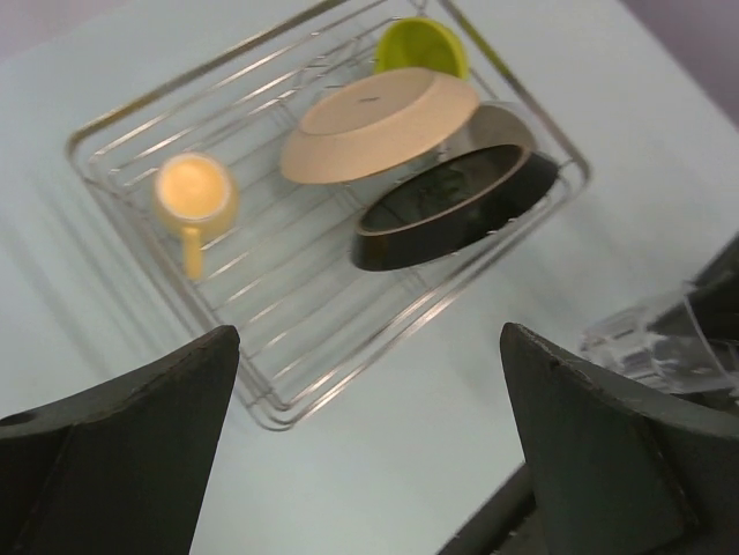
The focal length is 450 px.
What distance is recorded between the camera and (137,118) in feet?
1.620

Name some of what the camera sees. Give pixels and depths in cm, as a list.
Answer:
- tan plate [377, 121]: 37.2 cm

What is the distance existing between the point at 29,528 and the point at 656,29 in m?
0.880

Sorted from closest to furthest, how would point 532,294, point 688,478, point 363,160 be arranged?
point 688,478, point 363,160, point 532,294

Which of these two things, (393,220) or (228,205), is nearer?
(228,205)

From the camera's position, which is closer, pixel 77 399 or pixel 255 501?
pixel 77 399

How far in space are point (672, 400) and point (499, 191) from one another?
0.266 metres

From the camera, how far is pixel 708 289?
0.346 metres

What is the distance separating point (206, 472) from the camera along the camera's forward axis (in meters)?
0.121

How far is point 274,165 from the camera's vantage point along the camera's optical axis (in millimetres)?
510

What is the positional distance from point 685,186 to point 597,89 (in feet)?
0.582

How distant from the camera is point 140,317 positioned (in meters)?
0.454

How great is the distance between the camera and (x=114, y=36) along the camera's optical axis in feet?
1.686

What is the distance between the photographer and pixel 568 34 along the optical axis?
0.628 metres

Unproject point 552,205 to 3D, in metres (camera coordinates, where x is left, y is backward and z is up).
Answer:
(-0.224, -0.563, 0.095)

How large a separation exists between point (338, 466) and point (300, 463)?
1.52 inches

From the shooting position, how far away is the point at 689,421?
2.74 inches

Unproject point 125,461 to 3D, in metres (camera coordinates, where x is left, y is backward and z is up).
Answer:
(0.046, -0.082, -0.033)
